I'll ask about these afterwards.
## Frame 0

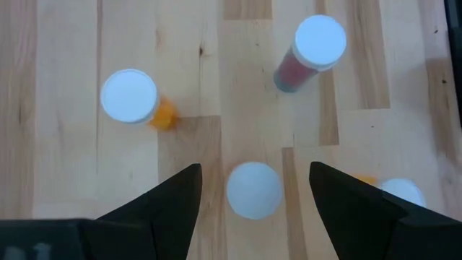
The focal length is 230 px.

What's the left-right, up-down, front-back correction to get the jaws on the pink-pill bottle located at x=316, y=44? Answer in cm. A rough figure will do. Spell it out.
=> three centimetres right / six centimetres up / three centimetres forward
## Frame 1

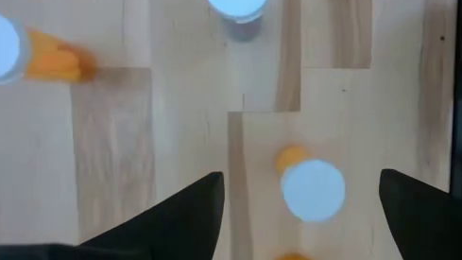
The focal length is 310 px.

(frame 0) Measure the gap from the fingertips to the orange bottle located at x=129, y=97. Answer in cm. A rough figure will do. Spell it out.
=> seven centimetres
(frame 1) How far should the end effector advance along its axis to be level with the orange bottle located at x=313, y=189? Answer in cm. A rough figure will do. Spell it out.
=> one centimetre
